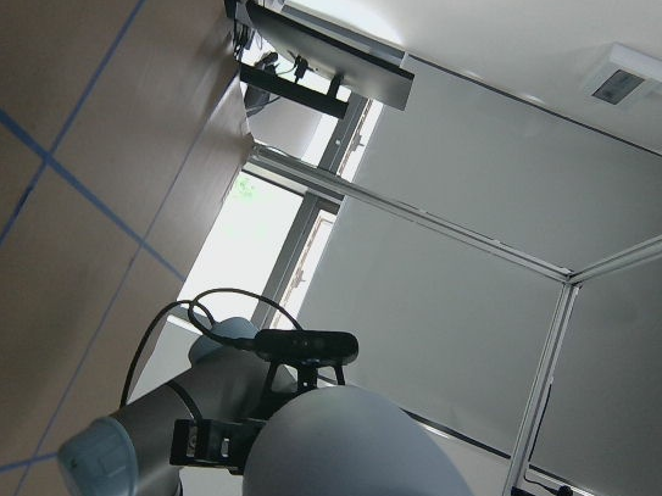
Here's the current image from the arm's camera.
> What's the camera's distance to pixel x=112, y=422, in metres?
0.47 meters
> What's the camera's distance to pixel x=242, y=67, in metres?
1.22 meters
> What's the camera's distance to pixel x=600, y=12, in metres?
2.25 meters
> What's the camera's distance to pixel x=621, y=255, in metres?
1.25 meters
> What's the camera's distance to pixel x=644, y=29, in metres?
2.25 meters
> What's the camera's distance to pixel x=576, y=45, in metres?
2.47 meters
